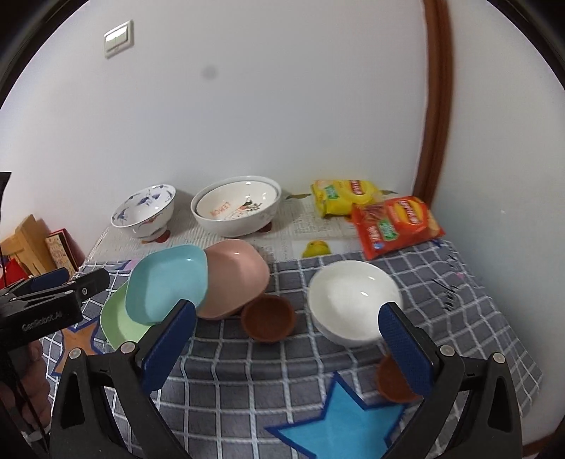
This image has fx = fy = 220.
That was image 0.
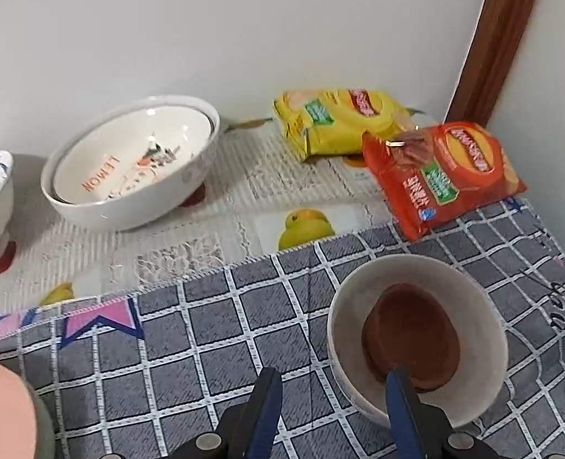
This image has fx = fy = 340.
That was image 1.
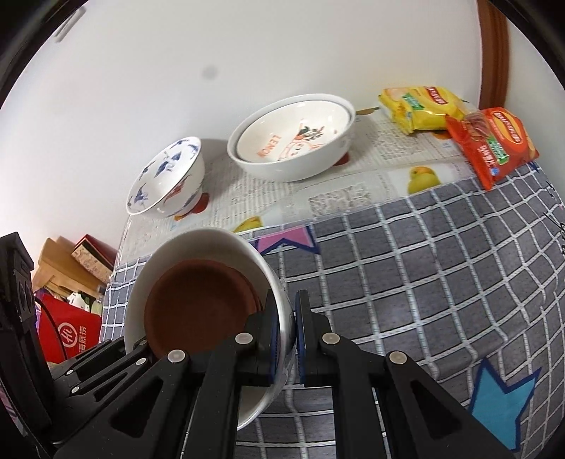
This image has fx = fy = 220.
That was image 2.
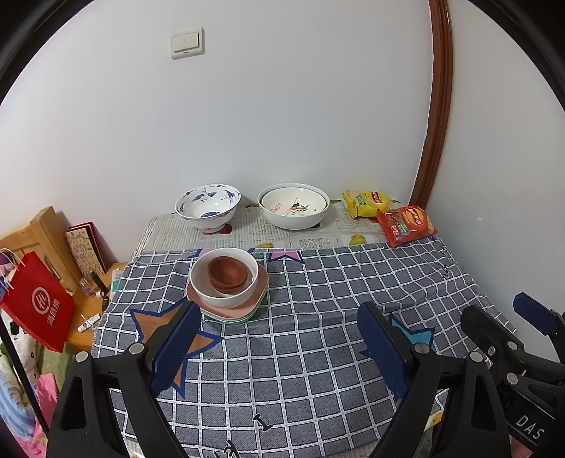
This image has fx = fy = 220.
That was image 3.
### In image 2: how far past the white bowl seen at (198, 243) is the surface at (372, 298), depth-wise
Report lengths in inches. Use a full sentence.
The difference in camera distance, the surface at (372, 298) minus the white bowl seen at (198, 243), is 2.4 in.

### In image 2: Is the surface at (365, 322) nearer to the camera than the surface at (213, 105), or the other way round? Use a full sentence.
Looking at the surface at (213, 105) and the surface at (365, 322), the camera sits closer to the surface at (365, 322).

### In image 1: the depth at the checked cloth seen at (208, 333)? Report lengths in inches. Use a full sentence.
The checked cloth seen at (208, 333) appears at a camera distance of 9.6 in.

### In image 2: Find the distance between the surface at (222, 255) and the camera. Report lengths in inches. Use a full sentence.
The photo places the surface at (222, 255) at a depth of 5.5 in.

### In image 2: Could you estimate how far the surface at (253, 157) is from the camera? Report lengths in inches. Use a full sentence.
The distance between the camera and the surface at (253, 157) comes out to 12.8 in.

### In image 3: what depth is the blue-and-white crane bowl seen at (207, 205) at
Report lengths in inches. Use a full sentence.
The photo places the blue-and-white crane bowl seen at (207, 205) at a depth of 24.5 in.

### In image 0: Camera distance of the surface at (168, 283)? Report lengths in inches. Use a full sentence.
Judging by eye, the surface at (168, 283) is 12.1 in from the camera.

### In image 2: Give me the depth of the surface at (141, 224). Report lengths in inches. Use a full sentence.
Judging by eye, the surface at (141, 224) is 16.1 in from the camera.

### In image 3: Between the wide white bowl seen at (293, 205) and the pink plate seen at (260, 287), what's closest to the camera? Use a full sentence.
From the camera's viewpoint, the closer of the wide white bowl seen at (293, 205) and the pink plate seen at (260, 287) is the pink plate.

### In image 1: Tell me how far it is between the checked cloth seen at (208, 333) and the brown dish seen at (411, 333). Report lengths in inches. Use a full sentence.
The direct distance between the checked cloth seen at (208, 333) and the brown dish seen at (411, 333) works out to 5.8 in.

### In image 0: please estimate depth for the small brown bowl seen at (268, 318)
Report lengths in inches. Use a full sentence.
The small brown bowl seen at (268, 318) is at a depth of 11.2 in.

